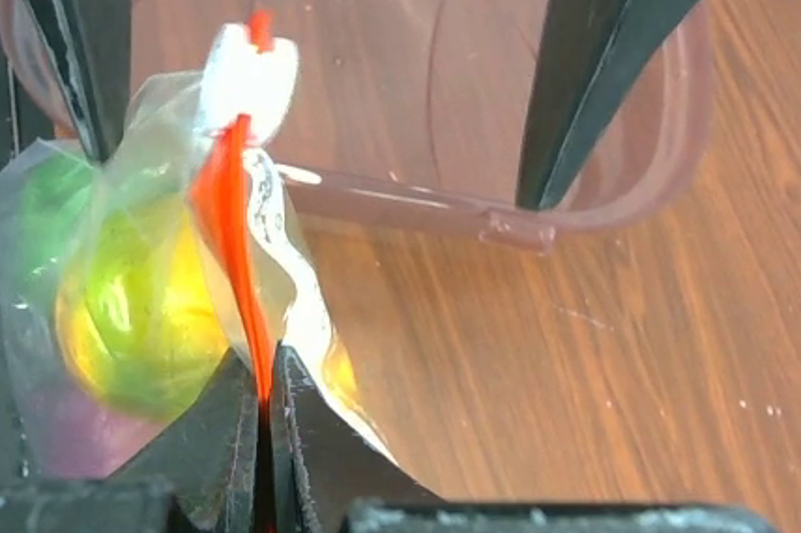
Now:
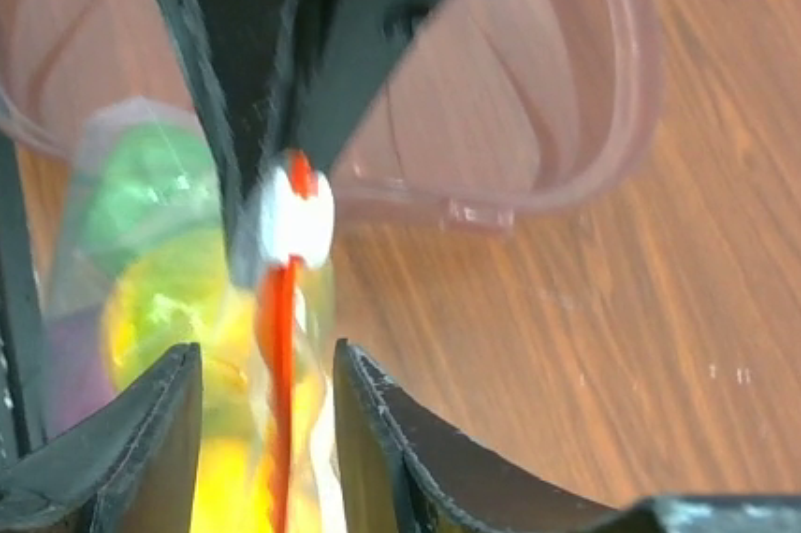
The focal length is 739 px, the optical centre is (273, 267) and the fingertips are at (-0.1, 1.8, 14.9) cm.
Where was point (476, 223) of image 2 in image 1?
[514, 237]
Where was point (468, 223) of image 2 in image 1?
[507, 236]
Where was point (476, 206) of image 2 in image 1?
[515, 220]
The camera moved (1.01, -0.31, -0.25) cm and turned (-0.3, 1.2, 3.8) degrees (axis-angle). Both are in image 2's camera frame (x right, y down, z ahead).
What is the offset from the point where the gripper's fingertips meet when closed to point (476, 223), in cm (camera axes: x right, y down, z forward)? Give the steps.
Match in image 1: (514, 237)
Lens distortion: small, but the shift is too small to rely on once the turn is undone
Estimated depth ~ 38.5 cm
Right of the camera = (x - centre x) * depth / focal length = (476 - 273) * 38.5 / 739 = 10.6 cm
Down from the camera = (y - centre y) * depth / focal length = (223 - 267) * 38.5 / 739 = -2.3 cm
Offset = (right, down, depth) - fingertips = (10.6, -2.3, 38.5) - (-0.1, 1.8, 14.9) = (10.7, -4.1, 23.6) cm
If I closed now, would that point be between the fingertips? no
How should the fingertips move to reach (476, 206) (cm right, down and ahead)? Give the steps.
Match in image 1: (515, 220)
Lens distortion: small, but the shift is too small to rely on once the turn is undone
Estimated depth ~ 38.9 cm
Right of the camera = (x - centre x) * depth / focal length = (476 - 273) * 38.9 / 739 = 10.7 cm
Down from the camera = (y - centre y) * depth / focal length = (206 - 267) * 38.9 / 739 = -3.2 cm
Offset = (right, down, depth) - fingertips = (10.7, -3.2, 38.9) - (-0.1, 1.8, 14.9) = (10.8, -5.0, 24.0) cm
If I closed now, would that point be between the fingertips? no
